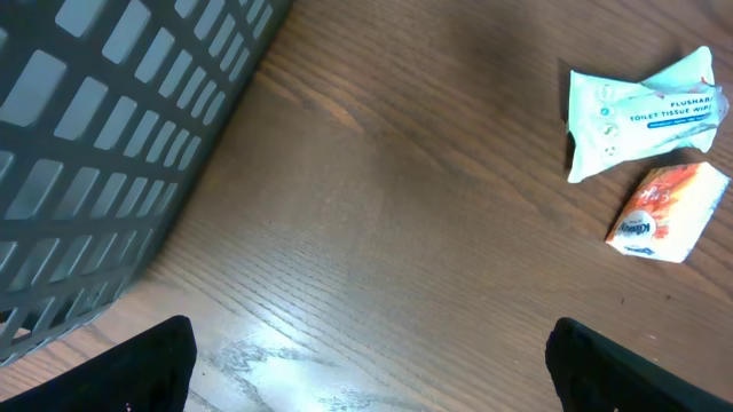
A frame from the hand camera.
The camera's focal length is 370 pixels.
the orange packet seen at x=667, y=212 distance (gripper tips): 278 millimeters
the teal packet seen at x=641, y=109 relative to gripper: right by 204 millimeters, then up by 17 millimeters, then forward by 209 millimeters
